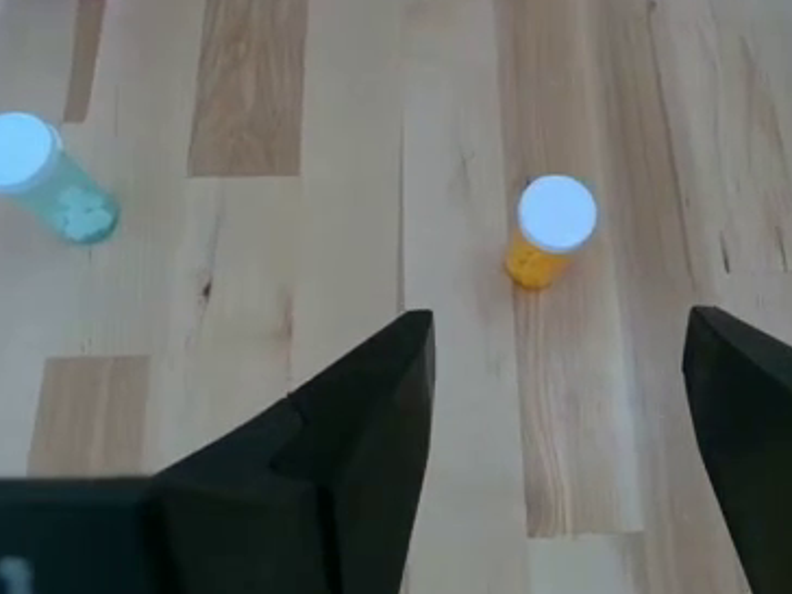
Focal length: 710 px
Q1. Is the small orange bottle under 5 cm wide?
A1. yes

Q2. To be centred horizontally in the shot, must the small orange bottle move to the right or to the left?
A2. left

